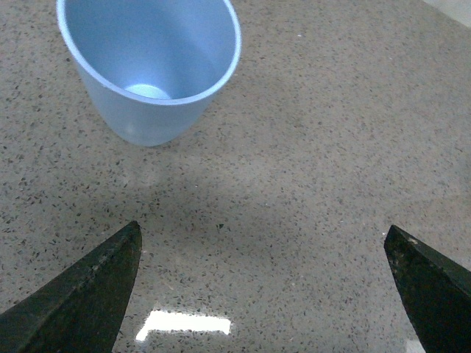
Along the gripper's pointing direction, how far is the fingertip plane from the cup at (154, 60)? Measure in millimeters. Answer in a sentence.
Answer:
Counting only the direction the gripper points, the cup at (154, 60) is ahead of the jaw tips by 138 mm.
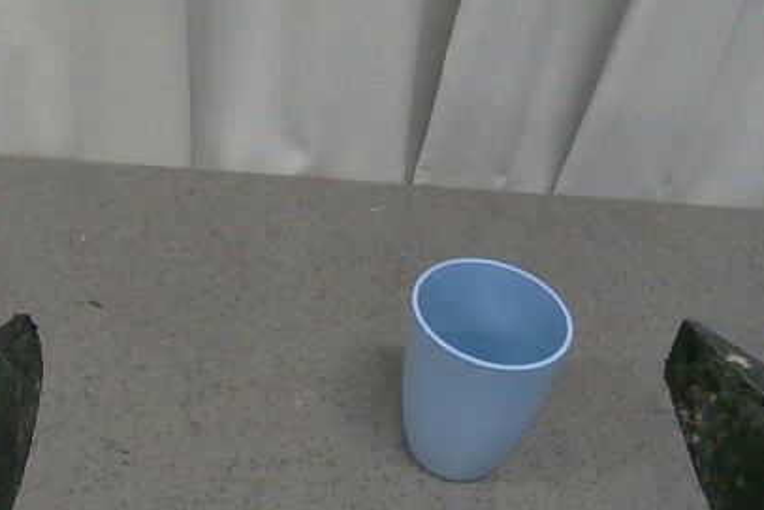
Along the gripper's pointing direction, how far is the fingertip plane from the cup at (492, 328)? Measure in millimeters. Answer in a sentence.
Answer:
Counting only the direction the gripper points, the cup at (492, 328) is ahead of the jaw tips by 249 mm.
